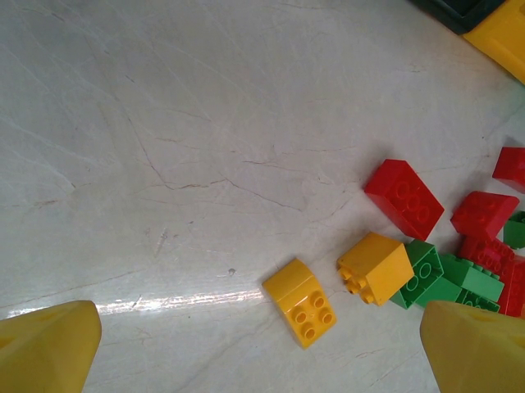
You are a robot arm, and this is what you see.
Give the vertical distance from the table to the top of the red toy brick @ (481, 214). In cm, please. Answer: 3.1
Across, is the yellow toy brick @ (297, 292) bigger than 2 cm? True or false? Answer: True.
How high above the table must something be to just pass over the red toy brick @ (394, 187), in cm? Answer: 2.3
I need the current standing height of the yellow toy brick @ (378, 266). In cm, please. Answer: 3.2
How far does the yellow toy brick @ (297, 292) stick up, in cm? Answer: 2.3
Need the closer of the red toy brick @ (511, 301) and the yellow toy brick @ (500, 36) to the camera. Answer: yellow toy brick
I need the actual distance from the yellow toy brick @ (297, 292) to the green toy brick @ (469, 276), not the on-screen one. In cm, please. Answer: 16.5
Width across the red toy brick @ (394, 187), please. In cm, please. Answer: 3.6
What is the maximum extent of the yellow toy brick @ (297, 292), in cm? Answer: 5.6
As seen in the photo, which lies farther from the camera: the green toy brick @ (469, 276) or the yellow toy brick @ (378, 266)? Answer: green toy brick
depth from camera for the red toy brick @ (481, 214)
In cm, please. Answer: 27.8
